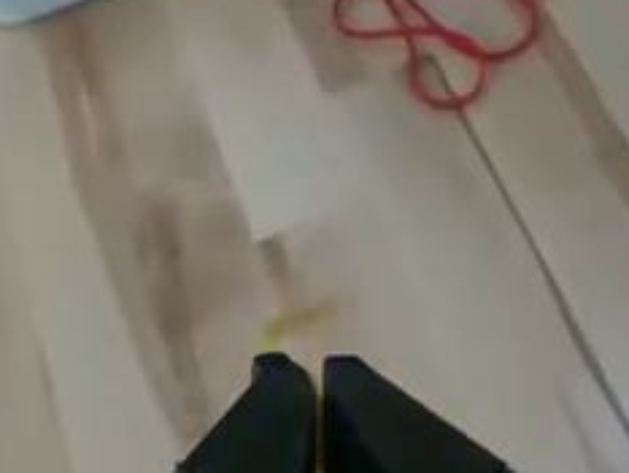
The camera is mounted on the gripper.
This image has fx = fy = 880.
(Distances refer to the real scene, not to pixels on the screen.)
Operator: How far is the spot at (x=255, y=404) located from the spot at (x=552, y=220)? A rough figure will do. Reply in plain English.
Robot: About 23 centimetres.
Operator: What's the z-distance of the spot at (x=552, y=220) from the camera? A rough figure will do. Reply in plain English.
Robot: Depth: 30 centimetres.
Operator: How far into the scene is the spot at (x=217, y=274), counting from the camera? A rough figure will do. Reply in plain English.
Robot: That's 31 centimetres.
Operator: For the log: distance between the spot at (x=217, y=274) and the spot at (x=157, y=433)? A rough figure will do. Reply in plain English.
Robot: Roughly 6 centimetres in a straight line.
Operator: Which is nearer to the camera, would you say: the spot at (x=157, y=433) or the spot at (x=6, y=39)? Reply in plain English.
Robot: Should be the spot at (x=157, y=433).
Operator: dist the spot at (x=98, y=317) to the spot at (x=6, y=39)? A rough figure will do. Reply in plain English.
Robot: Somewhere around 14 centimetres.
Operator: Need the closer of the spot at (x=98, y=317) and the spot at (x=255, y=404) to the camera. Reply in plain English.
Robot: The spot at (x=255, y=404) is the nearer one.
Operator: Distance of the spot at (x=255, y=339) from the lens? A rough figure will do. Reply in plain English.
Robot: The camera is 30 centimetres from the spot at (x=255, y=339).
